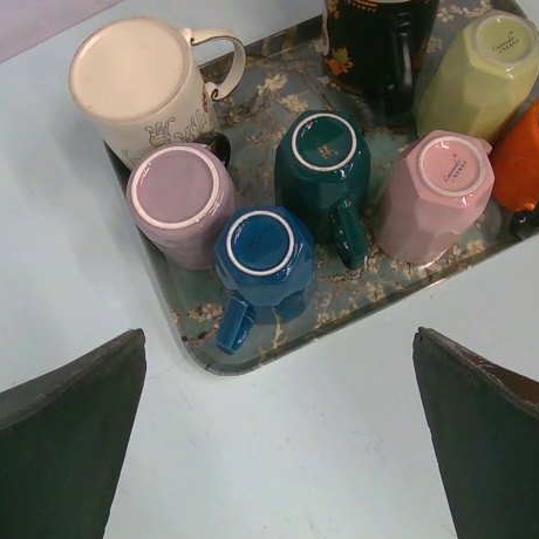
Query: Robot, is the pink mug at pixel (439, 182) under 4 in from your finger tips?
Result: No
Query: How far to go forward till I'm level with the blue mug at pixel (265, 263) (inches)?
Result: About 5.1 in
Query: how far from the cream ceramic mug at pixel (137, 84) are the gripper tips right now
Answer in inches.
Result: About 11.5 in
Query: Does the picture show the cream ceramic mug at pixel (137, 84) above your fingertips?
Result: Yes
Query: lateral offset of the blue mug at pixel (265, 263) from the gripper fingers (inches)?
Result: Left 0.4 in
